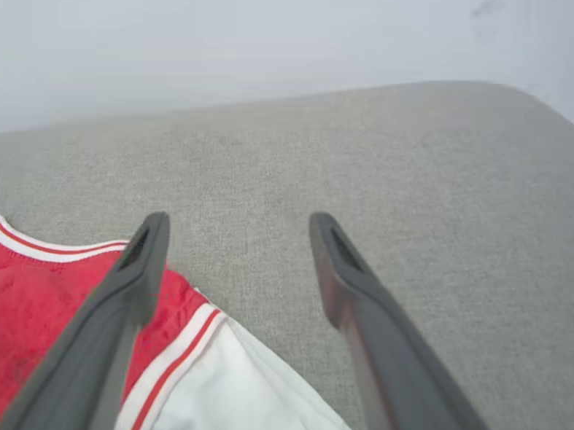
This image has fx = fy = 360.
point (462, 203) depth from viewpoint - 284 mm
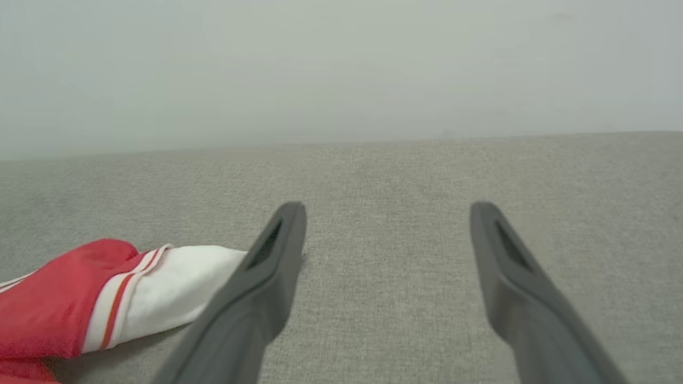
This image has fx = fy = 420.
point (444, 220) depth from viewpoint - 307 mm
